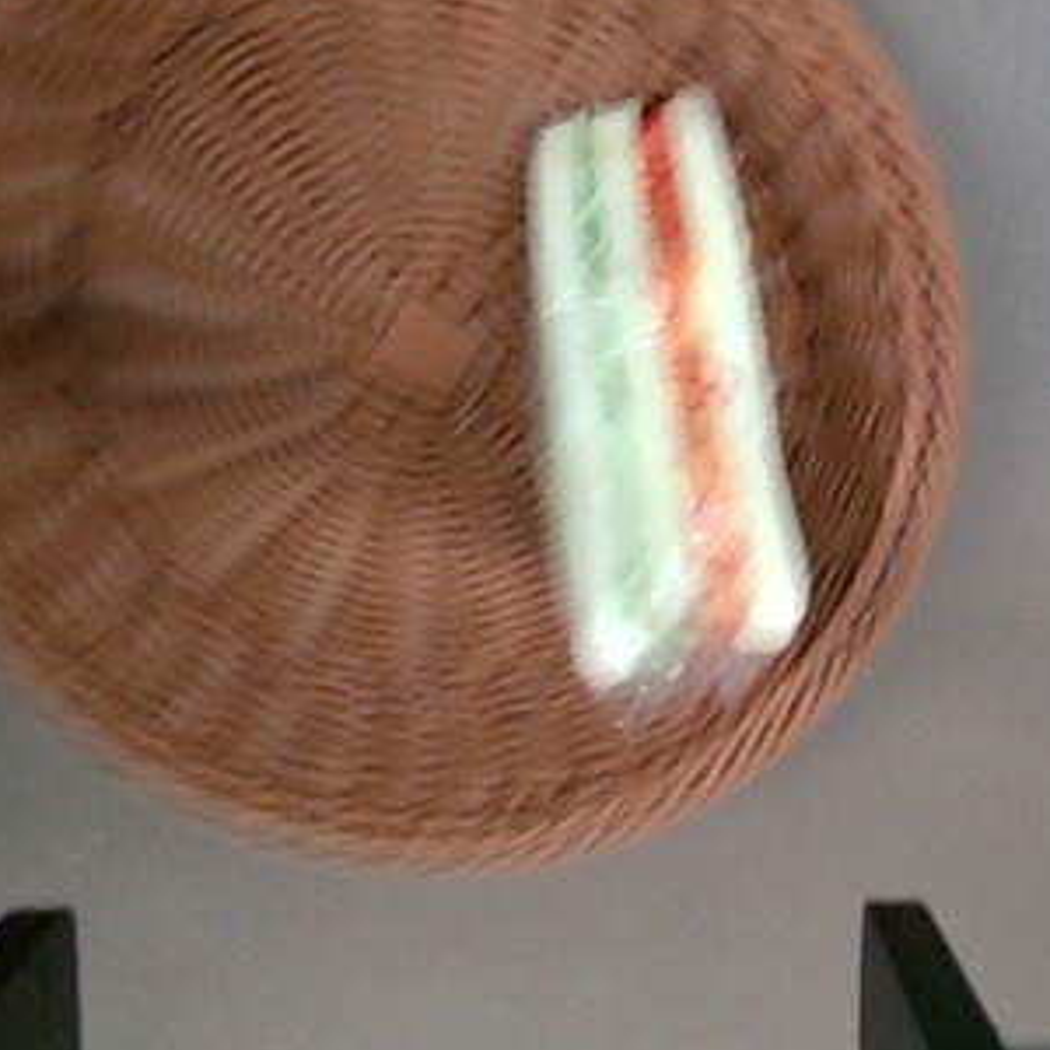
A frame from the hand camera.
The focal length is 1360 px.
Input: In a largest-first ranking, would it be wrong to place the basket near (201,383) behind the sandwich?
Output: Yes
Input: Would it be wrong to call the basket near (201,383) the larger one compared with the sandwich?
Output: No
